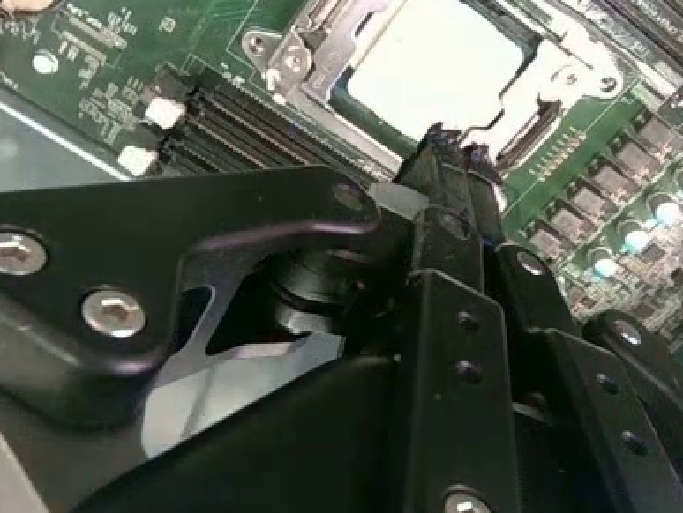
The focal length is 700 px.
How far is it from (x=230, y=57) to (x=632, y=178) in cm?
13.7

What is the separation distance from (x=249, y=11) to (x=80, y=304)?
6.29 inches

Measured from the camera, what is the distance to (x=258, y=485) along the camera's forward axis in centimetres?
6.6

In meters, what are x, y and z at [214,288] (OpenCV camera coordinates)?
(-0.017, 0.004, 0.094)

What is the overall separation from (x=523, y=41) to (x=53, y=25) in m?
0.14

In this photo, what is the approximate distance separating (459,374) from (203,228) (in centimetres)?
3.6

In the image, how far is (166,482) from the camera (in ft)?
0.21

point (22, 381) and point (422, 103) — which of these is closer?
point (22, 381)

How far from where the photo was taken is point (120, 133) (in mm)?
240

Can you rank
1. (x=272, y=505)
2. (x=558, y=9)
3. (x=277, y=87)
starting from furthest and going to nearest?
(x=277, y=87) → (x=558, y=9) → (x=272, y=505)

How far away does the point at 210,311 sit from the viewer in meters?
0.10

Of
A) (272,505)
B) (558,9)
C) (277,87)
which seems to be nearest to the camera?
(272,505)

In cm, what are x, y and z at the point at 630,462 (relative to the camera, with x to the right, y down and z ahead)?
(3.3, 2.3, 7.7)

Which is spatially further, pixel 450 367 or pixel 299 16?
pixel 299 16

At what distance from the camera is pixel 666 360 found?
11.0cm

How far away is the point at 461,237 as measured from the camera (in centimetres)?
12.0

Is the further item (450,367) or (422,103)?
(422,103)

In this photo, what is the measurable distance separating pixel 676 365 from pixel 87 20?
19.4 cm

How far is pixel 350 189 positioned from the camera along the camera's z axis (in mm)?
113

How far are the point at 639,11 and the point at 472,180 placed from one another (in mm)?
94

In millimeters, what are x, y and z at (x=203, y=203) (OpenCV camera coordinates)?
(-18, -7, 93)

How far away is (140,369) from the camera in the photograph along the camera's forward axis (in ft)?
0.23

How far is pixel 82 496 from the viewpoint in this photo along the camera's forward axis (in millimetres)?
67
